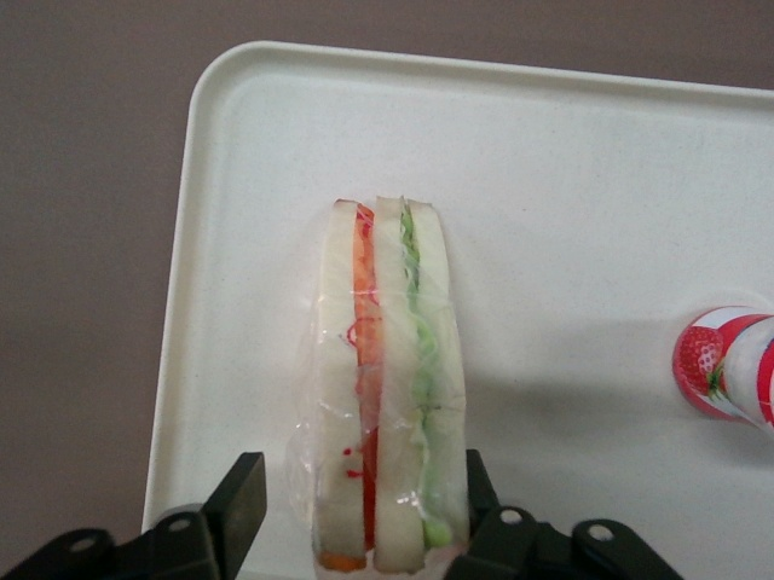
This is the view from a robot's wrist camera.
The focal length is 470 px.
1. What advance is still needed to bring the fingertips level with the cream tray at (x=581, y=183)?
Roughly 0.063 m.
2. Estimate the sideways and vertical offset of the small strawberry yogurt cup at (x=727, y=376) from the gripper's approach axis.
The alignment correction needed for the small strawberry yogurt cup at (x=727, y=376) in the gripper's own frame is 0.136 m to the right and 0.022 m up.
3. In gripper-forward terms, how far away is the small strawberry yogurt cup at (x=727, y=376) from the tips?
I'd say 0.010 m.
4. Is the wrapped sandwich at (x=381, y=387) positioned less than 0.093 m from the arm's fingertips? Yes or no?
yes
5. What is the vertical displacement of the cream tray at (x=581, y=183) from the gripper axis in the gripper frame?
About 0.095 m up.
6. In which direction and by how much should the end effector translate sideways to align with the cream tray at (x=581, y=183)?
Roughly 0.098 m to the right for the cream tray at (x=581, y=183).
